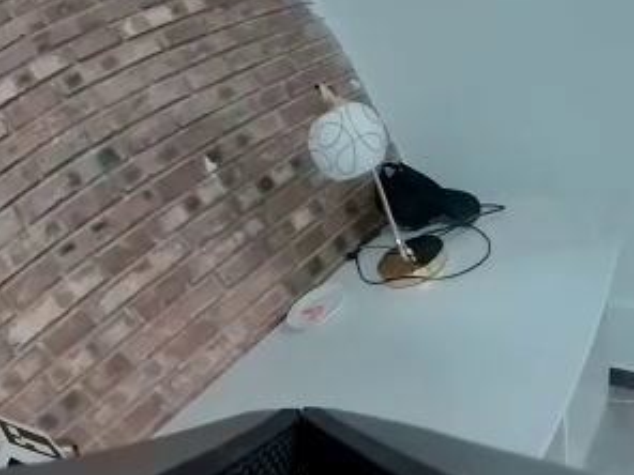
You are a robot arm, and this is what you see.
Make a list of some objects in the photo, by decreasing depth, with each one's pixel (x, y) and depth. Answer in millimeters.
black bag: [416, 200], 755 mm
white round object: [322, 302], 728 mm
white round object: [345, 142], 477 mm
white table lamp: [350, 140], 475 mm

